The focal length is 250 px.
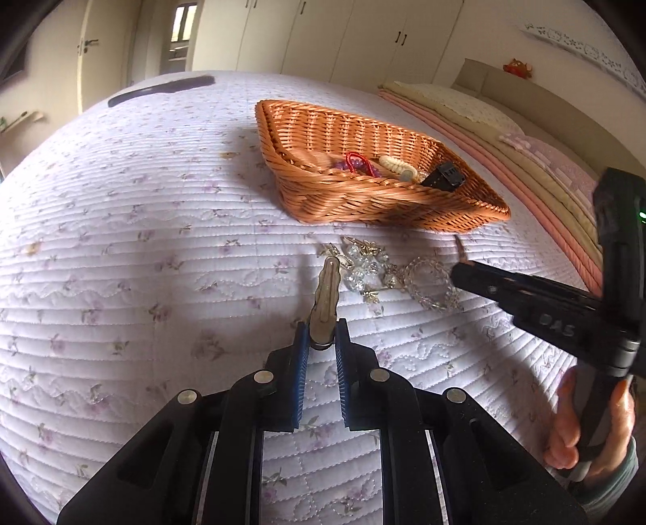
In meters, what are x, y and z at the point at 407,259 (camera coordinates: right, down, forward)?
(0.074, -0.007, 0.207)

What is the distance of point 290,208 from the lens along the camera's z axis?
190 mm

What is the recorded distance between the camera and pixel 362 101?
81.9 centimetres

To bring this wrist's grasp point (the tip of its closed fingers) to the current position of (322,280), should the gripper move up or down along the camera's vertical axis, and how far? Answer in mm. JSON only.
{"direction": "up", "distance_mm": 27}

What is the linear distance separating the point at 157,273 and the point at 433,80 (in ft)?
8.63

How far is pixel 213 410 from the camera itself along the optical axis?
63 mm

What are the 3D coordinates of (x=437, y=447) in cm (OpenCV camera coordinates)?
(3.3, 5.1, 5.1)

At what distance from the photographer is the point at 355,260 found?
185 mm

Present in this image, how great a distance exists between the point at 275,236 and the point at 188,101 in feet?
1.49

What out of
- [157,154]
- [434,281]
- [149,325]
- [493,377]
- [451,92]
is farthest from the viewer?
[451,92]

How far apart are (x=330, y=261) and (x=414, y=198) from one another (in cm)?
7.5

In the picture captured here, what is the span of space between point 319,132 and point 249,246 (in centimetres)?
19.5

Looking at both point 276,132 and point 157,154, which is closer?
point 276,132

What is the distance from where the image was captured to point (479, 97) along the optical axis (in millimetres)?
1116

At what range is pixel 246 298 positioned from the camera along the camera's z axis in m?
0.14

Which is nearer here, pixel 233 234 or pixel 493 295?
pixel 493 295

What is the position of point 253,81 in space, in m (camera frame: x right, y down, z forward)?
(-0.240, -0.647, 0.665)

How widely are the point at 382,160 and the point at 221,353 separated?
11.23 inches

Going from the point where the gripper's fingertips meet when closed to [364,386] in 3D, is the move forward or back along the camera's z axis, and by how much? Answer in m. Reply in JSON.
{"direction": "back", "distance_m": 0.057}

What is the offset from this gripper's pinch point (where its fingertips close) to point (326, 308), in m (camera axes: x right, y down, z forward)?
(0.003, -0.012, 0.004)

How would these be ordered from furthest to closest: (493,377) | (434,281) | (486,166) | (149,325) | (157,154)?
(486,166)
(157,154)
(434,281)
(493,377)
(149,325)

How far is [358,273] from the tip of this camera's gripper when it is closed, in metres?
0.06

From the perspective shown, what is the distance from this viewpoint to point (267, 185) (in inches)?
8.80

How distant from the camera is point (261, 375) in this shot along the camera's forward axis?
0.246ft

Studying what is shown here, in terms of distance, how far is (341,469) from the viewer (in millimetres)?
89

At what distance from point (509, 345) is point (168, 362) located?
0.25 metres

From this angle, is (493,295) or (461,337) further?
(461,337)
